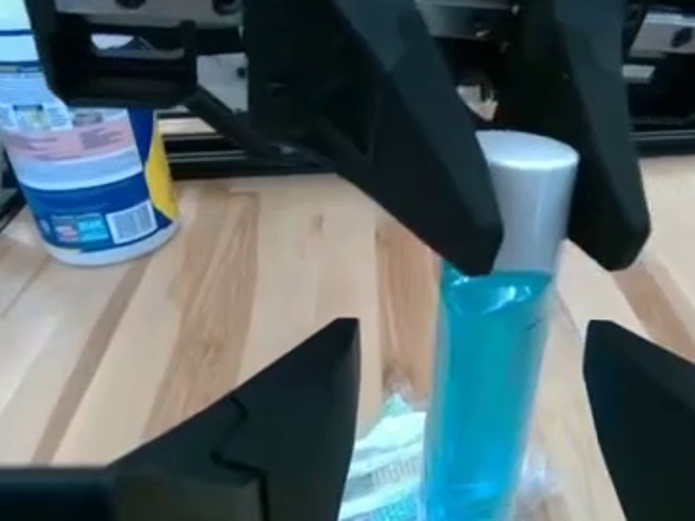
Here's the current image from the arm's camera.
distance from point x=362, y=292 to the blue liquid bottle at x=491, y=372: 34.6 centimetres
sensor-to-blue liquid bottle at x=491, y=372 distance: 11.4 centimetres
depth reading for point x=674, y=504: 7.3 centimetres
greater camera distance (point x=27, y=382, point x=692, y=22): point x=27, y=382
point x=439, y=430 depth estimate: 12.6 centimetres
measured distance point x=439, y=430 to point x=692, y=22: 13.1 centimetres
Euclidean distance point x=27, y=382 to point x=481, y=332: 37.6 centimetres
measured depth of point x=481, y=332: 11.1 centimetres
